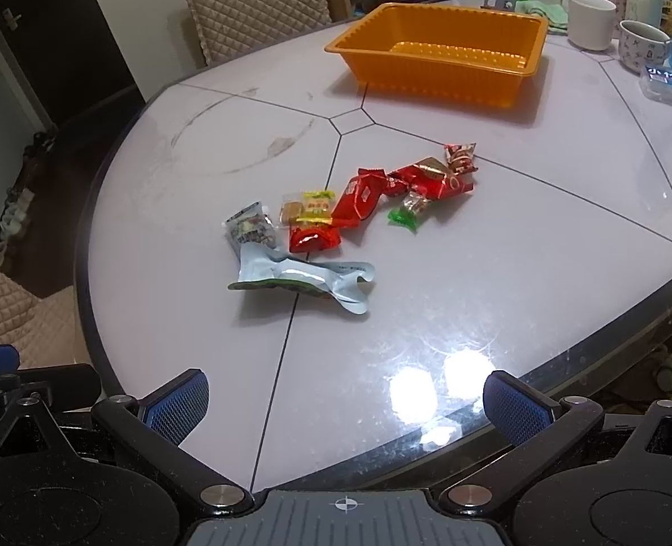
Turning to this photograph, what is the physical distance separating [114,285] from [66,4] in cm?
294.0

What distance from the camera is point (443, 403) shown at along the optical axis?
0.934 ft

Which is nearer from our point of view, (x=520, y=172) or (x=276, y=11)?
(x=520, y=172)

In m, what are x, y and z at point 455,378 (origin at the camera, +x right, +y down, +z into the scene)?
(0.087, 0.077, 0.294)

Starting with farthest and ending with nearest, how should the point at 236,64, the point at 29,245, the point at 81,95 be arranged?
the point at 81,95, the point at 29,245, the point at 236,64

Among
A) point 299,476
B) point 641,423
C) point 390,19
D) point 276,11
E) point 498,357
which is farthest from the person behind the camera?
point 276,11

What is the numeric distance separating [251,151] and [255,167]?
37 millimetres

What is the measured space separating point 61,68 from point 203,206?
9.913 feet

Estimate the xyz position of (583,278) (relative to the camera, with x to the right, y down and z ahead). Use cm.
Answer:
(21.1, 0.5, 31.7)

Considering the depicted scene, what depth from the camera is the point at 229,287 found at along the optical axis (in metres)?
0.339

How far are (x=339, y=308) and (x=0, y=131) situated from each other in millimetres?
2988

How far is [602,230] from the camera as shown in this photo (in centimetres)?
34.0

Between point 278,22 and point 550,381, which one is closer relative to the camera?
point 550,381

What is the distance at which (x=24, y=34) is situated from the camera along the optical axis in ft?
6.769

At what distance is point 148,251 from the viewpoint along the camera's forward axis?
44.3 centimetres

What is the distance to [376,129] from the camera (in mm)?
491

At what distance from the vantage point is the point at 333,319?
34.4 cm

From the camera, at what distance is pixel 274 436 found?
0.963 ft

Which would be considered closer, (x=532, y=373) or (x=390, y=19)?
(x=532, y=373)

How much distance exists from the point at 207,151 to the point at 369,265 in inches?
12.52

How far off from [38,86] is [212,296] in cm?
328.1

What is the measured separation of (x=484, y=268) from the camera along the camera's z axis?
0.345 metres

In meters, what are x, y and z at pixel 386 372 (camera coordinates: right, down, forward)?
(0.038, 0.074, 0.308)
